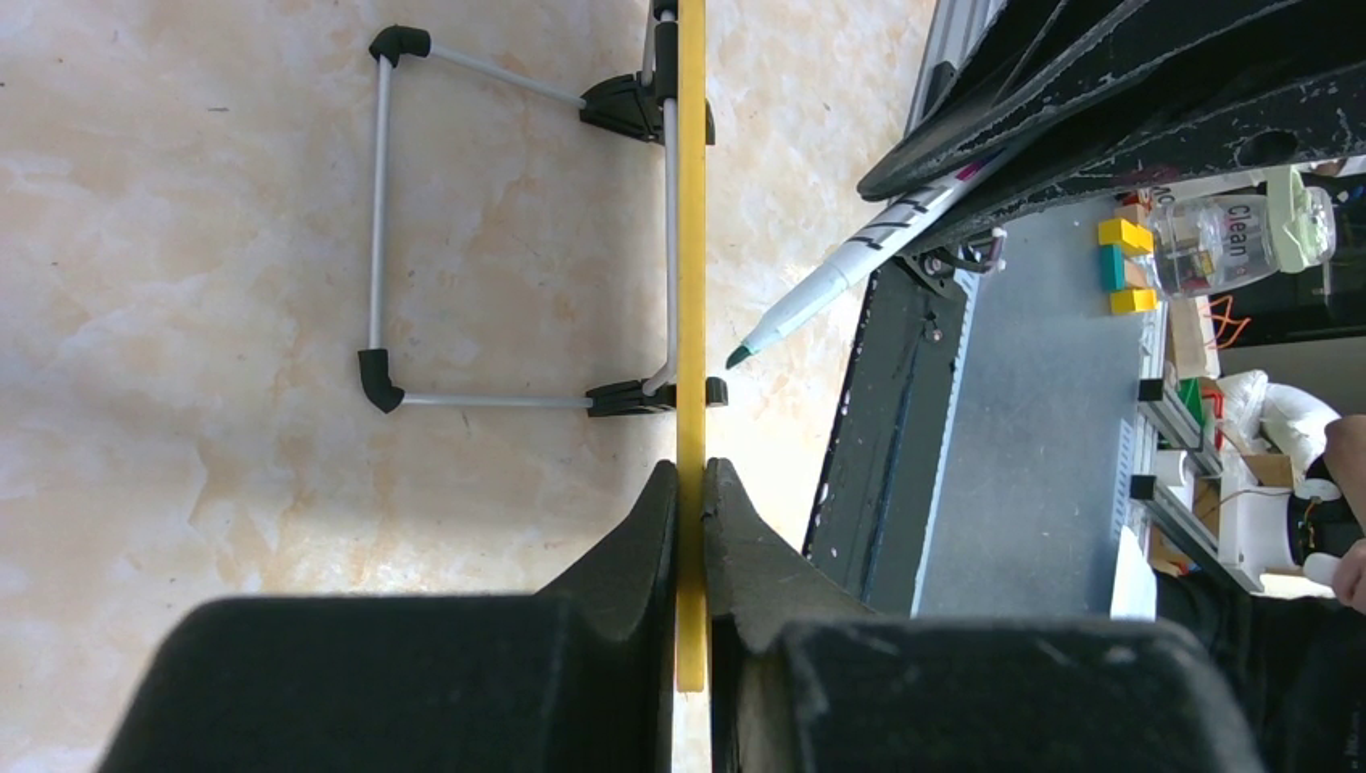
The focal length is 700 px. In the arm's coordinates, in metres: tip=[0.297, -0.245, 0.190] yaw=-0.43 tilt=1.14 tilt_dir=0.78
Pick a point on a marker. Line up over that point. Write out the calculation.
Marker: pixel (912, 213)
Where the gripper would land: (430, 480)
Offset right in the picture ≈ 0.048 m
Offset up in the picture ≈ 0.064 m
Picture right, in the arm's axes = (cos(yaw), sin(yaw)) = (cos(-0.43), sin(-0.43)) = (0.909, -0.417)
Picture up, in the arm's axes = (-sin(yaw), cos(yaw)) = (0.417, 0.909)
Move = offset right × picture right + offset up × picture up = 0.048 × (0.909, -0.417) + 0.064 × (0.417, 0.909) = (0.070, 0.038) m
Target = tip + move = (0.297, -0.245) + (0.070, 0.038) = (0.367, -0.207) m
Length of the move = √(0.070² + 0.038²) = 0.080 m
Lined up already (within 0.02 m)? 0.080 ≥ 0.02, so no
